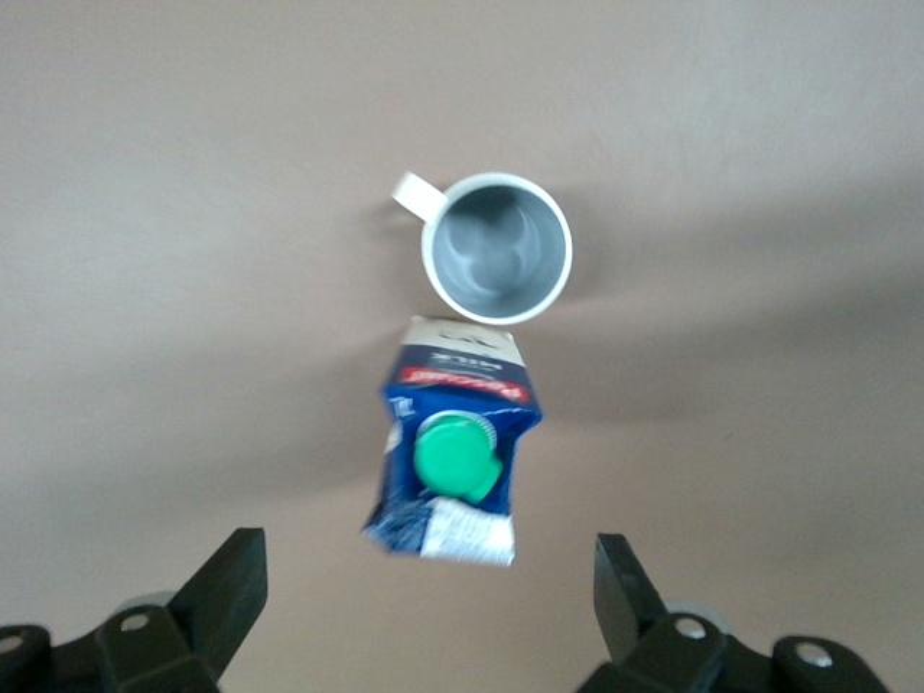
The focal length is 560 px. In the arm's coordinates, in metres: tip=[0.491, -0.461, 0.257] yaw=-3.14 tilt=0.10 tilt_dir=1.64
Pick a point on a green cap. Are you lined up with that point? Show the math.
Green cap: pixel (456, 462)
Going straight down, the gripper lands at: (440, 469)
Error right in the image ~ 0.006 m
Error up in the image ~ 0.003 m
Image right, in the arm's axes = (cos(yaw), sin(yaw)) = (cos(-3.14), sin(-3.14)) = (-1.000, -0.002)
Image up, in the arm's axes = (-sin(yaw), cos(yaw)) = (0.002, -1.000)
Move = error right * image right + error up * image up = 0.006 * (-1.000, -0.002) + 0.003 * (0.002, -1.000) = (-0.006, -0.003) m
New position = tip + move = (0.491, -0.461) + (-0.006, -0.003) = (0.485, -0.464) m
Length of the move = sqrt((-0.006)**2 + (-0.003)**2) = 0.007 m
Lined up (within 0.02 m)? 0.007 < 0.02, so yes
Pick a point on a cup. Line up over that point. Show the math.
Cup: pixel (495, 241)
Going straight down, the gripper lands at: (440, 469)
Error right in the image ~ 0.034 m
Error up in the image ~ 0.095 m
Image right, in the arm's axes = (cos(yaw), sin(yaw)) = (cos(-3.14), sin(-3.14)) = (-1.000, -0.002)
Image up, in the arm's axes = (-sin(yaw), cos(yaw)) = (0.002, -1.000)
Move = error right * image right + error up * image up = 0.034 * (-1.000, -0.002) + 0.095 * (0.002, -1.000) = (-0.034, -0.095) m
New position = tip + move = (0.491, -0.461) + (-0.034, -0.095) = (0.457, -0.556) m
Length of the move = sqrt((-0.034)**2 + (-0.095)**2) = 0.101 m
Lined up before the move (within 0.02 m)? 0.101 >= 0.02, so no
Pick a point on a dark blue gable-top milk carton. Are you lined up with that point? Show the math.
Dark blue gable-top milk carton: pixel (459, 397)
Going straight down, the gripper lands at: (440, 469)
Error right in the image ~ 0.008 m
Error up in the image ~ 0.028 m
Image right, in the arm's axes = (cos(yaw), sin(yaw)) = (cos(-3.14), sin(-3.14)) = (-1.000, -0.002)
Image up, in the arm's axes = (-sin(yaw), cos(yaw)) = (0.002, -1.000)
Move = error right * image right + error up * image up = 0.008 * (-1.000, -0.002) + 0.028 * (0.002, -1.000) = (-0.008, -0.028) m
New position = tip + move = (0.491, -0.461) + (-0.008, -0.028) = (0.483, -0.489) m
Length of the move = sqrt((-0.008)**2 + (-0.028)**2) = 0.029 m
Lined up (within 0.02 m)? 0.029 >= 0.02, so no
